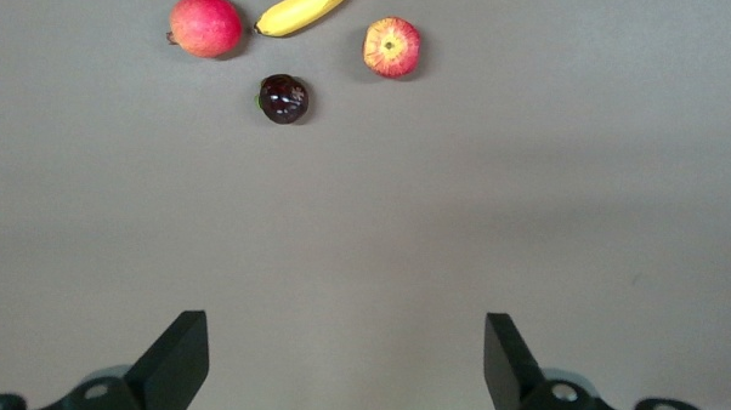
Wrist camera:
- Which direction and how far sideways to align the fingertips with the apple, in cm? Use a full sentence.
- Measured left/right from the fingertips, the apple sits 3.1 centimetres to the right.
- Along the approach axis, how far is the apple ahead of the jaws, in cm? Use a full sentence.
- Depth-wise, along the approach, the apple lies in front of the fingers by 38.5 centimetres.
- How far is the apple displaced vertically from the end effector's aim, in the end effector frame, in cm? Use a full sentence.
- According to the wrist camera, the apple sits relative to the claw's center line at 15.6 centimetres up.
